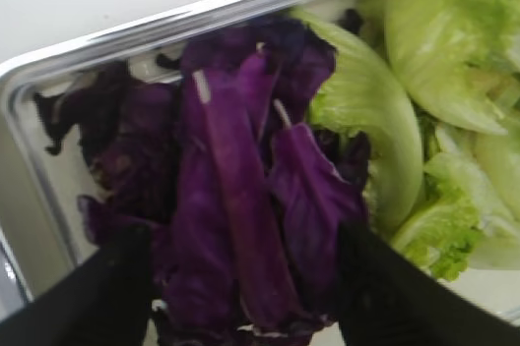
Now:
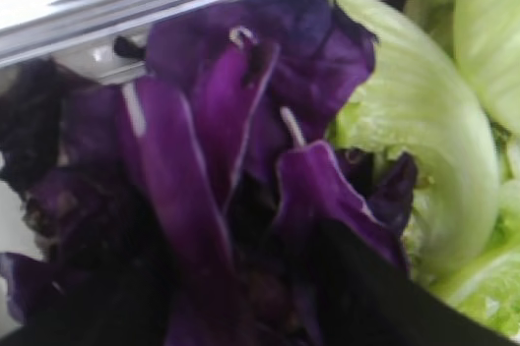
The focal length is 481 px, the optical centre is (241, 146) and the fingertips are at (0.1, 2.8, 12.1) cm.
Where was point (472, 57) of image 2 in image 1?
[398, 61]
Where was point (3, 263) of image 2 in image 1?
[81, 202]
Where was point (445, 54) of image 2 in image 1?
[383, 61]
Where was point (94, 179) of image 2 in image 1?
[143, 144]
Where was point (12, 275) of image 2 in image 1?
[87, 210]
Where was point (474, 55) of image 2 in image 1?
[399, 60]
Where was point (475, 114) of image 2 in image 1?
[403, 101]
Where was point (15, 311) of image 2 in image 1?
[89, 234]
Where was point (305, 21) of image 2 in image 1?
[288, 39]
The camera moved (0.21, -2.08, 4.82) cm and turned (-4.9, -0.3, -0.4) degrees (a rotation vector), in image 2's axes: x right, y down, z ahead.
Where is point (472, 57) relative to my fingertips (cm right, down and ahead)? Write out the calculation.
Same point in image 1: (398, 61)
Lens distortion: small
Without the rotation = (398, 61) rotated by (4.9, 0.3, 0.4) degrees = (405, 19)
Parallax in x = 405 - 472 = -67 px
Pixels from centre = 405 - 241 = 164 px
Depth = (focal length * move right - pixels from centre * move ahead) / parallax = (481 * 0.21 - 164 * 4.82) / (-67) = (101.01 - 790.48) / (-67) = -689.47 / (-67) = 10.3 cm
Right of the camera = (x - centre x) * depth / focal length = (472 - 241) * 10.3 / 481 = 4.9 cm
Down from the camera = (y - centre y) * depth / focal length = (57 - 146) * 10.3 / 481 = -1.9 cm
From the fingertips = (right, down, depth) - fingertips = (4.9, -1.9, 10.3) - (0.1, 2.8, 12.1) = (4.8, -4.7, -1.8) cm
Would closing now pinch that exact spot? no
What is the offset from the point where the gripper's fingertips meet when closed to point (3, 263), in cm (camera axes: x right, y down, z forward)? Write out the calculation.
Same point in image 1: (81, 202)
Lens distortion: small
Without the rotation = (81, 202) rotated by (4.9, 0.3, 0.4) degrees = (85, 159)
Parallax in y = 159 - 263 = -104 px
Pixels from centre = 159 - 146 = 13 px
Depth = (focal length * move down - pixels from centre * move ahead) / parallax = (481 * (-2.08) - 13 * 4.82) / (-104) = (-1000.48 - 62.66) / (-104) = -1063.14 / (-104) = 10.2 cm
Right of the camera = (x - centre x) * depth / focal length = (3 - 241) * 10.2 / 481 = -5.0 cm
Down from the camera = (y - centre y) * depth / focal length = (263 - 146) * 10.2 / 481 = 2.5 cm
From the fingertips = (right, down, depth) - fingertips = (-5.0, 2.5, 10.2) - (0.1, 2.8, 12.1) = (-5.1, -0.3, -1.9) cm
Would closing now pinch that exact spot? no
